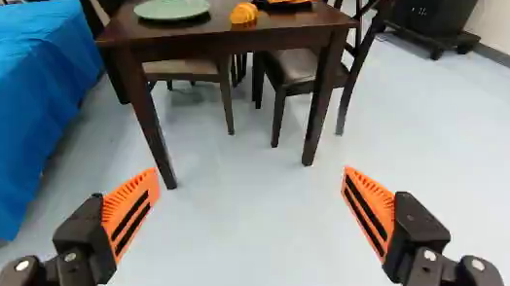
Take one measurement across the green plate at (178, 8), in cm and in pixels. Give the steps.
Real size ≈ 24.8 cm
Endpoints: (134, 12), (209, 6)
Size in pixels = √((209 − 134)² + (12 − 6)²) = 75 px
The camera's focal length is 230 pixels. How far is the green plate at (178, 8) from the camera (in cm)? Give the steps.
Distance = focal length × real size / size in pixels = 230 × 24.8 / 75 = 76.1 cm
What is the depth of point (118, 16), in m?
0.784
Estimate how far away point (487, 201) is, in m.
1.036
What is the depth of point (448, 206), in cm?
101.9
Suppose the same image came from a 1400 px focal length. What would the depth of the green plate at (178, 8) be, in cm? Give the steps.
Distance = focal length × real size / size in pixels = 1400 × 24.8 / 75 = 462.9 cm
